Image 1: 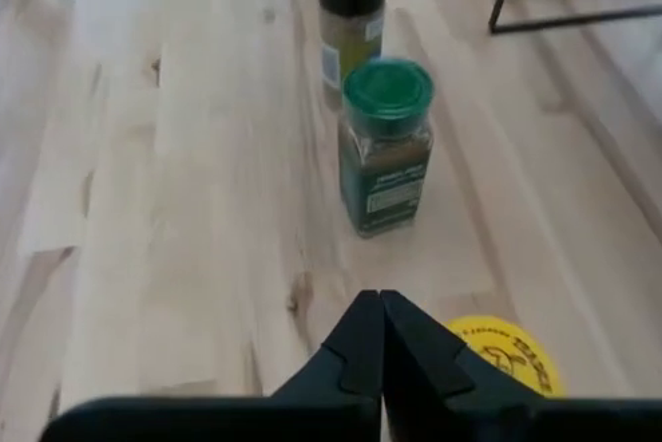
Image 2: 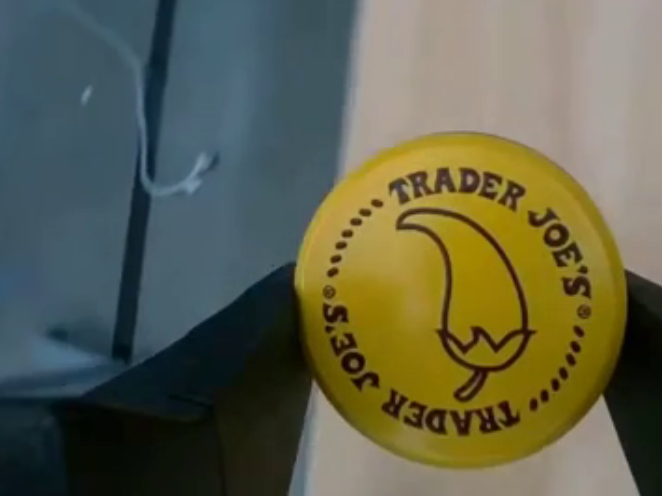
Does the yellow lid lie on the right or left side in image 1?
right
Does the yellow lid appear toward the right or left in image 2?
right
